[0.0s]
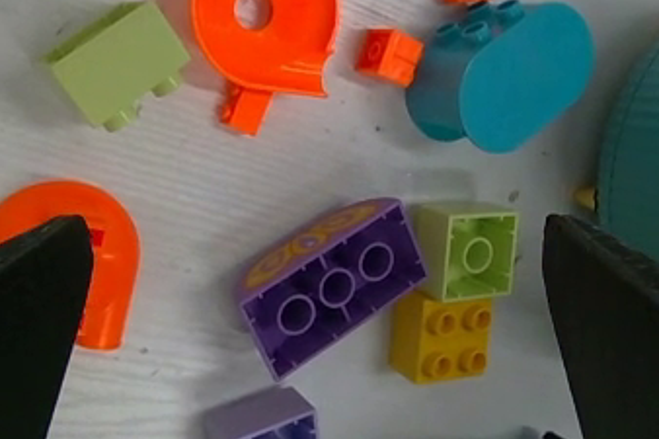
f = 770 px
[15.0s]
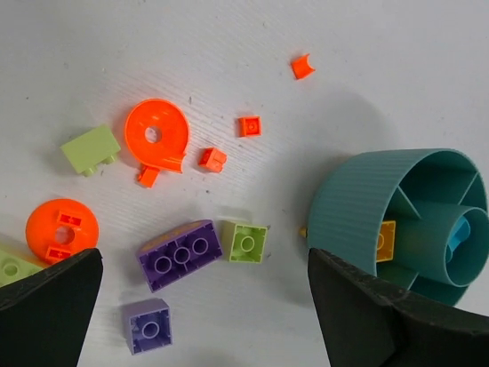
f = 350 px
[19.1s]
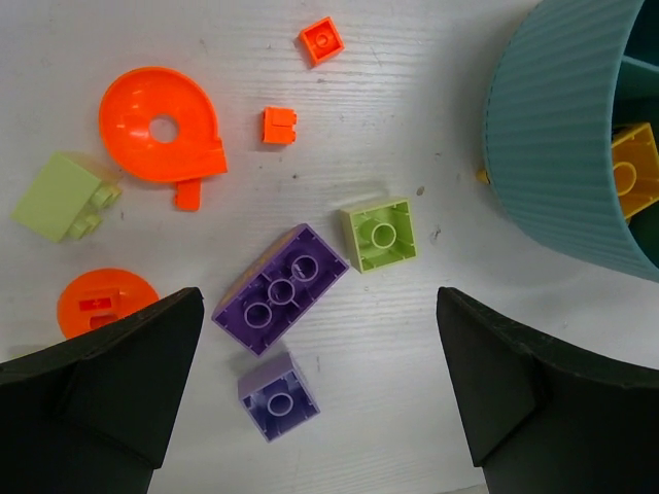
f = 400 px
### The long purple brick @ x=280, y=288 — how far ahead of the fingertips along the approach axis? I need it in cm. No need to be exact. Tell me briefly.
3 centimetres ahead.

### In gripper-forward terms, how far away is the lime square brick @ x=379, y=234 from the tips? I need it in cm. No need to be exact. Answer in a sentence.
I'd say 6 centimetres.

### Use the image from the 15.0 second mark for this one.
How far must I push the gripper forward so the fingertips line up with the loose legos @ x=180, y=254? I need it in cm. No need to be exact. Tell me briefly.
7 centimetres along the approach axis.

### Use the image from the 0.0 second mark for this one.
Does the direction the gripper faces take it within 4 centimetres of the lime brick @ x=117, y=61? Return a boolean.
False

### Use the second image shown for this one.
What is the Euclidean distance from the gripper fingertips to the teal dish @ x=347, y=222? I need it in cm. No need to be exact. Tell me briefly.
roughly 16 centimetres

